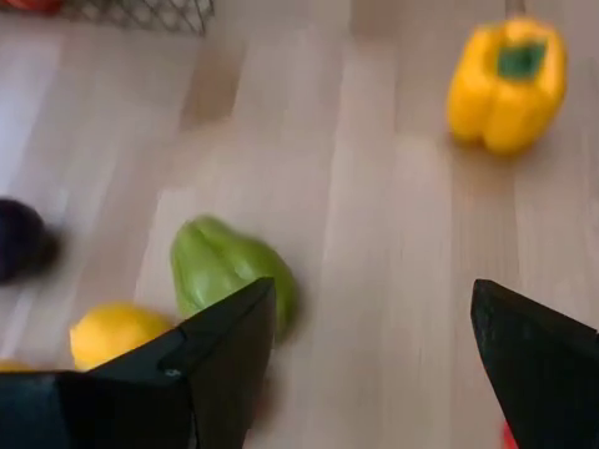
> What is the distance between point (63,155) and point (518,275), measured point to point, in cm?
Close to 39 centimeters.
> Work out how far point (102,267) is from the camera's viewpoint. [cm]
It's about 33 centimeters away.
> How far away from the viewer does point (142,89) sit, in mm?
Around 387 millimeters.
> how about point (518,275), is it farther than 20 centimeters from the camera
yes
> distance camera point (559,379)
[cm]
About 6 centimeters.
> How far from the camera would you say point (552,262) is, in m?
0.27 meters from the camera.
